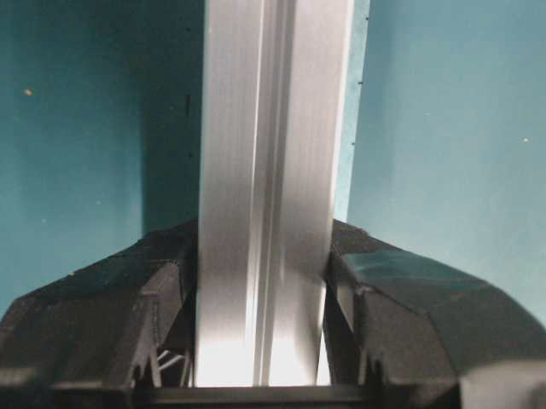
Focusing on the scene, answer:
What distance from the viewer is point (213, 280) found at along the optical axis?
12.0cm

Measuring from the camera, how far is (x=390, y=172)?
16.6 cm

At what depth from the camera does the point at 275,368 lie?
12.6 centimetres

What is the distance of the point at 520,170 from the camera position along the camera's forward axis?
0.17 m

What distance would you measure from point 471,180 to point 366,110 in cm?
4.0

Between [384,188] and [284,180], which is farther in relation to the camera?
[384,188]

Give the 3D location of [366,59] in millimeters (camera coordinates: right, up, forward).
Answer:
(30, 41, 156)

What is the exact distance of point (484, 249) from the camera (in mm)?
173

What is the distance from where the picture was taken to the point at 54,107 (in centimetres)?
15.7

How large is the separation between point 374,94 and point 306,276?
2.62 inches

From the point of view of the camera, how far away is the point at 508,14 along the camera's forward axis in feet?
0.50

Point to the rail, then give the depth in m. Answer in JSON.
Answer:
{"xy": [269, 170], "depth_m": 0.117}

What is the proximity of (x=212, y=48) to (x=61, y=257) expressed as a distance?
3.70 inches

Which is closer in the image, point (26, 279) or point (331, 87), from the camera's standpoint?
point (331, 87)

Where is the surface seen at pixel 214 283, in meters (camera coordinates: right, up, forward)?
(-0.011, -0.018, 0.120)

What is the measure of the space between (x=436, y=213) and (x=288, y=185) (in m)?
0.07

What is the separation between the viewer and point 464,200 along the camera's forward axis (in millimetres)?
169
